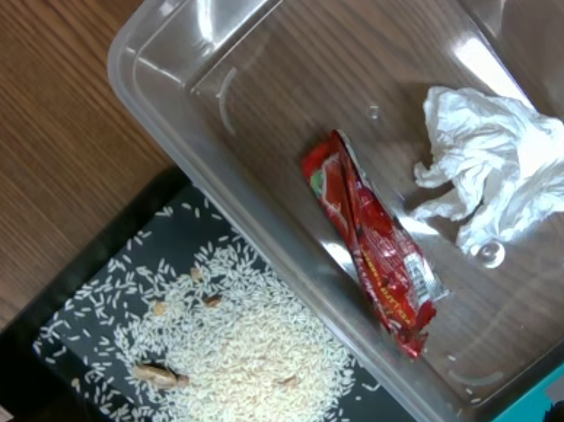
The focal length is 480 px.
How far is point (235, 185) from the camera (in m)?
0.241
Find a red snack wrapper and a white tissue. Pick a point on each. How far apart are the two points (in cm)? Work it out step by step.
Red snack wrapper: pixel (402, 287), depth ≈ 28.4 cm
White tissue: pixel (523, 176), depth ≈ 25.8 cm
Gap in the image plane ≈ 8.8 cm
Depth gap = 28.4 - 25.8 = 2.6 cm
Total distance = sqrt(gap in the image plane^2 + depth gap^2) = sqrt(8.8^2 + 2.6^2) = 9.2 cm
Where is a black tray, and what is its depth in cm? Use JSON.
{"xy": [24, 384], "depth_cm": 29.4}
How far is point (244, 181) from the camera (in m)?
0.278
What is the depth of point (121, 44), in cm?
18.4
